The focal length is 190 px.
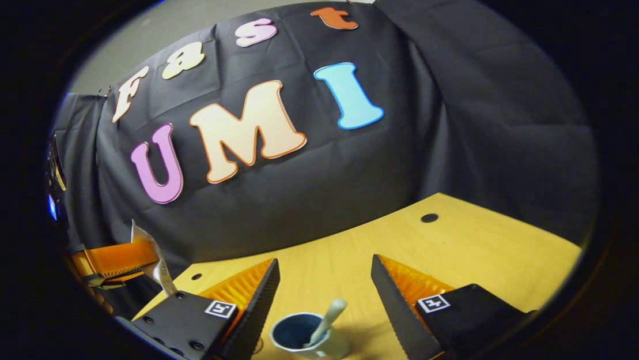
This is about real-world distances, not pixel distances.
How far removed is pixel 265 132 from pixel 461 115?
751 mm

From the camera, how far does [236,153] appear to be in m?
0.58

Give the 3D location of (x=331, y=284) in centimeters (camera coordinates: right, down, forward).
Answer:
(2.4, 25.4, 34.1)

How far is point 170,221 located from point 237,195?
14.10 inches

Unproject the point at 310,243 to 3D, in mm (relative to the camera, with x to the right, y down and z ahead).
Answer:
(-29, 239, 582)

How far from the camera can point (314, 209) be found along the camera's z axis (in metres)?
0.61

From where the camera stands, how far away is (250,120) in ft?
1.91

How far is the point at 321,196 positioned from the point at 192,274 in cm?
63.8

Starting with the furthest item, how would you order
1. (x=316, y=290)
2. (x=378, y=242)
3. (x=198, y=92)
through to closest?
(x=198, y=92), (x=378, y=242), (x=316, y=290)

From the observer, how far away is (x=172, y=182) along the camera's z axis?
0.54 meters

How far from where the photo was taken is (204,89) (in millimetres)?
549

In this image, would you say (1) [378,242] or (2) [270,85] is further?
(2) [270,85]

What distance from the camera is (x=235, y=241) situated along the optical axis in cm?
60.6

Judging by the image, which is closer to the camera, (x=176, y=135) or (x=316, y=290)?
(x=316, y=290)

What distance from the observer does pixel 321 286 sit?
1.122 ft

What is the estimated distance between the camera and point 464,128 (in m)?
0.54

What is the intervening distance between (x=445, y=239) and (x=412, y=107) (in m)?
0.54
